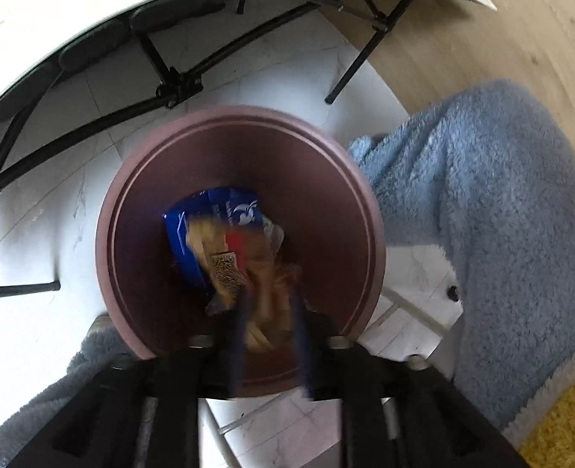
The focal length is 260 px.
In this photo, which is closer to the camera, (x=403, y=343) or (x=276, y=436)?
(x=276, y=436)

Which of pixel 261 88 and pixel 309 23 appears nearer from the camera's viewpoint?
pixel 261 88

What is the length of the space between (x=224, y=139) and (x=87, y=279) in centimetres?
45.1

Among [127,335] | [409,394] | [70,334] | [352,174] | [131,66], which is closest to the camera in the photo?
[409,394]

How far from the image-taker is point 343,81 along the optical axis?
0.550 meters

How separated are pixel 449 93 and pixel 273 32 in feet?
1.791

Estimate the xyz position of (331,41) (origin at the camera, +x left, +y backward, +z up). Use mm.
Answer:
(-158, -675, 619)

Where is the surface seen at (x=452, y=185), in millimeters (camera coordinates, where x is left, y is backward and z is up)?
(-157, -209, 44)

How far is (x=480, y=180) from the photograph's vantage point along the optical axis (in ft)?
0.587

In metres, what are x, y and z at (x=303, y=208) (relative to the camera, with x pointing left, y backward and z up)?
(-0.022, -0.367, 0.036)

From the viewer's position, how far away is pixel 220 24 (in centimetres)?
56.3

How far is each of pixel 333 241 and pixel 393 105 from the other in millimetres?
646

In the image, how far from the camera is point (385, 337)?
0.639 m

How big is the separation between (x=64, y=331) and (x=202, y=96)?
25.50 inches

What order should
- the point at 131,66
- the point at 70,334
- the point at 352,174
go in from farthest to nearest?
the point at 131,66
the point at 70,334
the point at 352,174

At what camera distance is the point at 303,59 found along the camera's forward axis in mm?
634

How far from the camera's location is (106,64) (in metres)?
0.459

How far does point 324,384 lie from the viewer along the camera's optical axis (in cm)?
6.6

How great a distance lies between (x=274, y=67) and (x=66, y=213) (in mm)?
636

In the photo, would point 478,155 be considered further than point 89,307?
No

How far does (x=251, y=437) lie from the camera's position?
50.5 cm

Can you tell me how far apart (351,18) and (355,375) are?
0.939 metres

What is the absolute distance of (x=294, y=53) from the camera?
627 mm
